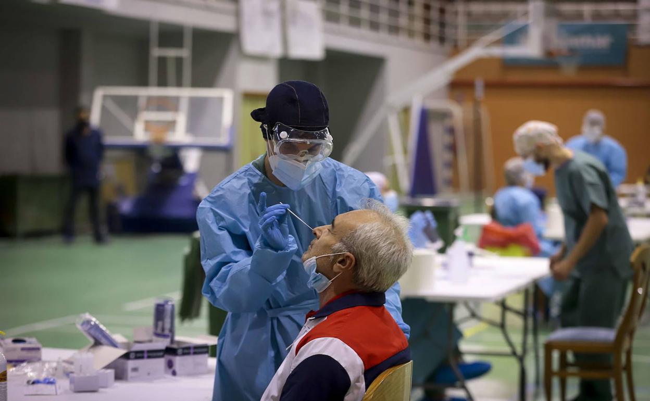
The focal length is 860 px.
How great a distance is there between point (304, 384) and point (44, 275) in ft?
25.6

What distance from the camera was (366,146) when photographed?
66.2ft

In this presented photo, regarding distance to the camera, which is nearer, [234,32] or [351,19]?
[234,32]

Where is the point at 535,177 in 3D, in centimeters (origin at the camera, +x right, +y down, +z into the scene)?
(502, -55, 2061)

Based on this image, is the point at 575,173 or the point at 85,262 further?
the point at 85,262

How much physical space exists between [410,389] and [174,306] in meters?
1.14

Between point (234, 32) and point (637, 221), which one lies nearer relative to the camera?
point (637, 221)

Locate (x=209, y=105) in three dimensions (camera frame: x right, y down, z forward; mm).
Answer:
(-1816, -1489, 13523)

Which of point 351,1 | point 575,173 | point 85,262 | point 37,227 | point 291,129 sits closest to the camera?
point 291,129

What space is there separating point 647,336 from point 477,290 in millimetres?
3082

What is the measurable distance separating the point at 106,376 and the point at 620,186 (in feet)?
33.3

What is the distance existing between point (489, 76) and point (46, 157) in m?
12.1

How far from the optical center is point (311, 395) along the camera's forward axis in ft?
5.81

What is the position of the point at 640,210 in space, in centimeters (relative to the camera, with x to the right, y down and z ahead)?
(310, 10, 848)

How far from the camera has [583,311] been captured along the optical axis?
4574 millimetres

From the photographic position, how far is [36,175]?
40.2 ft

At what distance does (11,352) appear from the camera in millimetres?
2848

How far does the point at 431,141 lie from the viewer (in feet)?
70.2

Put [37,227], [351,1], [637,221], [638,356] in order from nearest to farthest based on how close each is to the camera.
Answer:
1. [638,356]
2. [637,221]
3. [37,227]
4. [351,1]

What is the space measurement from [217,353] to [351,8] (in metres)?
17.8

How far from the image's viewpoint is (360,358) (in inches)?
73.7

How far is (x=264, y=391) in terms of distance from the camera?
7.16ft

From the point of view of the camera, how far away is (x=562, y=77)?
70.7 feet
